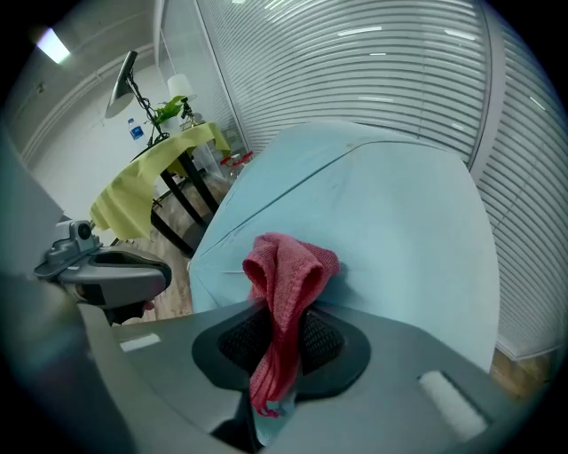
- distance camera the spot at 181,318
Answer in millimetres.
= 50
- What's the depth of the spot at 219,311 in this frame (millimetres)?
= 69
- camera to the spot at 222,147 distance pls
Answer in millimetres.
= 719
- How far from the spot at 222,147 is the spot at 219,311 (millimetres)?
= 918
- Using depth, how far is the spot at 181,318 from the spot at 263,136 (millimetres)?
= 887
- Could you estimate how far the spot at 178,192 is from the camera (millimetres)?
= 1046
